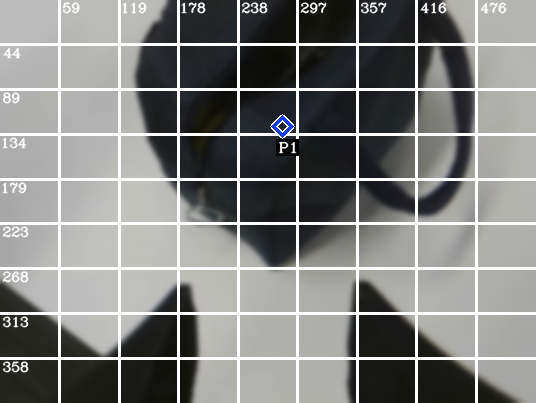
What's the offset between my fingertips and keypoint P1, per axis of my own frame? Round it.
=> right by 1 centimetre, up by 1 centimetre, forward by 17 centimetres
